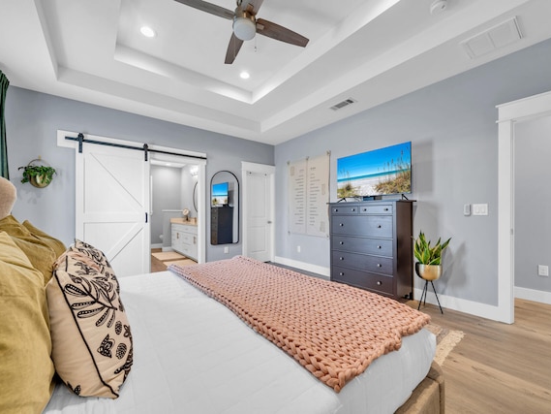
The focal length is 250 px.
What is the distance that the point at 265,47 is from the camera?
2774 millimetres

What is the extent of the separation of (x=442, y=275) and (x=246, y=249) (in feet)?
10.7

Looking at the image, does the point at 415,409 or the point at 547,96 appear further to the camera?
the point at 547,96

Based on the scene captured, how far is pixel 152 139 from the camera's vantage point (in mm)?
3922

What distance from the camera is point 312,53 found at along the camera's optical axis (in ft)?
8.88

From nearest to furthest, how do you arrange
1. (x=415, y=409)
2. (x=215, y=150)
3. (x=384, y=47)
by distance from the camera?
(x=415, y=409)
(x=384, y=47)
(x=215, y=150)

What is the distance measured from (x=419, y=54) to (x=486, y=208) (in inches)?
64.9

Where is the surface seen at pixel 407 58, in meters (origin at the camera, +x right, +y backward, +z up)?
(1.27, -2.39, 1.42)

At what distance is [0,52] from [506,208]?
4.90 m

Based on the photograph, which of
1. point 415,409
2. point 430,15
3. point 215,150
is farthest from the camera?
point 215,150

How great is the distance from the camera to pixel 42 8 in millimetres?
2025

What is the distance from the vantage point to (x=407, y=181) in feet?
9.61

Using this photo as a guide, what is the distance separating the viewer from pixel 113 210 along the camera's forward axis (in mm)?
3611

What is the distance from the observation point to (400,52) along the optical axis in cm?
244

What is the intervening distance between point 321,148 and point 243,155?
1517 millimetres

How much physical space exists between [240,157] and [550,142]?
4408mm

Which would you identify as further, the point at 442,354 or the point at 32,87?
the point at 32,87

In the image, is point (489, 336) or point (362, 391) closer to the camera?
point (362, 391)

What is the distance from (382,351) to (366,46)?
8.66 feet

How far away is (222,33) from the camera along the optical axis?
2603mm

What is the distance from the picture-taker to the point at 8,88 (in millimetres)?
2964

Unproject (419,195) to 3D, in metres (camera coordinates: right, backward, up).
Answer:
(1.75, -3.00, 0.14)

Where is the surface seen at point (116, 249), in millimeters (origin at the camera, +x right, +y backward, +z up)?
(-2201, -3611, -594)
